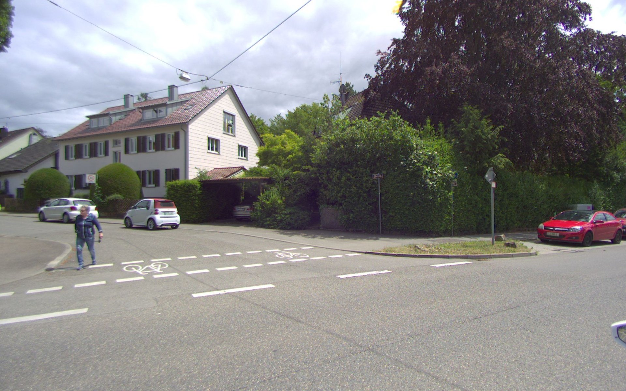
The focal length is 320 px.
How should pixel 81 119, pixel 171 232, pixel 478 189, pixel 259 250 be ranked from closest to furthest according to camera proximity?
pixel 259 250 → pixel 171 232 → pixel 478 189 → pixel 81 119

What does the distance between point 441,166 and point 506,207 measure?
5.16m

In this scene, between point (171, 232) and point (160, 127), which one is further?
point (160, 127)

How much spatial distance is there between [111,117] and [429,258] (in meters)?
32.7

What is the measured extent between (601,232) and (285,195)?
1476cm

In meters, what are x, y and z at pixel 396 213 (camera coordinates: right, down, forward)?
(3.86, 0.74, 15.28)

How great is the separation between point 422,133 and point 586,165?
1460cm

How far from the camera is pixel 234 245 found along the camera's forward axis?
10.9 meters

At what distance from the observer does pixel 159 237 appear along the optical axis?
1220cm

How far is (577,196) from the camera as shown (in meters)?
20.5

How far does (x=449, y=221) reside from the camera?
50.5 feet

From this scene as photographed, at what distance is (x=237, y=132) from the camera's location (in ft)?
103

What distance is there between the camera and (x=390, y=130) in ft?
48.8

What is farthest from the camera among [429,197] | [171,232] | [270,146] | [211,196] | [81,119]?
[81,119]

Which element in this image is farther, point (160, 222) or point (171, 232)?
point (160, 222)

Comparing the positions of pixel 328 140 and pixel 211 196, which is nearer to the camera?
pixel 328 140

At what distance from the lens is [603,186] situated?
22670 millimetres

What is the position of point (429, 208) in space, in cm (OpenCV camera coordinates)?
(529, 46, 1489)

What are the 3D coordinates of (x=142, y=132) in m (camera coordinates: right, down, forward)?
(-14.75, -5.36, 27.37)

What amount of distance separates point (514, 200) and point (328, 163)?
1058cm

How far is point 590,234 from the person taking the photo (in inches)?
522

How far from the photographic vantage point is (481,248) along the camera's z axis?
1016cm

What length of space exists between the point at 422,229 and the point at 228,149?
68.1 feet
